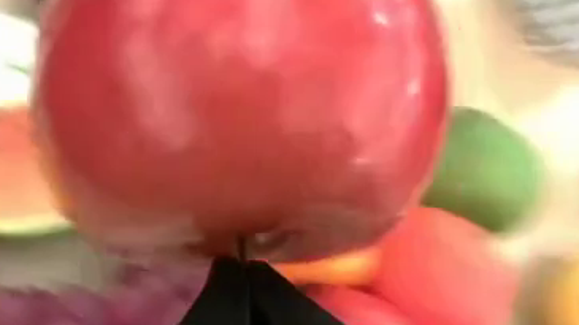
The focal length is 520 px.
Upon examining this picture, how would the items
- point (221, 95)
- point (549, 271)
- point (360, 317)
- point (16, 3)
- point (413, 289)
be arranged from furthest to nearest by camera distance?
point (549, 271), point (16, 3), point (413, 289), point (360, 317), point (221, 95)

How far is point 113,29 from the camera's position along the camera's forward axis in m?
0.087

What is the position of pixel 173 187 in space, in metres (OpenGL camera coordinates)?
(-0.021, -0.005, -0.093)

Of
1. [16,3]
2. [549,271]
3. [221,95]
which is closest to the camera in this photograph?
[221,95]

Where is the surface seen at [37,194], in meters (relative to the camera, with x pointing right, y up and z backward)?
(-0.108, -0.013, -0.207)

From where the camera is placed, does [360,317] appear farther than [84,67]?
Yes

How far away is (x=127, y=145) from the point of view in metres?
0.090

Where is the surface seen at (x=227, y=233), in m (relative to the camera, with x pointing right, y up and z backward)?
(-0.012, -0.014, -0.101)

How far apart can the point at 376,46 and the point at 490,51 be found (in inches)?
13.85

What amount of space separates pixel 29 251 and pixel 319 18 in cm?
20.7

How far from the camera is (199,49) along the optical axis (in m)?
0.086

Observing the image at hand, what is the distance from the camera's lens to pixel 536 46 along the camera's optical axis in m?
0.437

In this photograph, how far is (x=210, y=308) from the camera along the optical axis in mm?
79

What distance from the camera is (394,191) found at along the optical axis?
103mm

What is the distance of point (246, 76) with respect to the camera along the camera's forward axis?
0.289 feet

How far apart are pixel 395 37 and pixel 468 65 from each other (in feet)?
1.075

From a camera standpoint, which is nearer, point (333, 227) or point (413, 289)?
point (333, 227)

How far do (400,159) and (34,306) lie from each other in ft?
0.569

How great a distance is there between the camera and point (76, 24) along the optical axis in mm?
90

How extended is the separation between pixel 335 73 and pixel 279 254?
41 millimetres

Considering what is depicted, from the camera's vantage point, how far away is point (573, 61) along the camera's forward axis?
447 millimetres

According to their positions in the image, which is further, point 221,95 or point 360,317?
point 360,317

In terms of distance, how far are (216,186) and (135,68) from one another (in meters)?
0.025
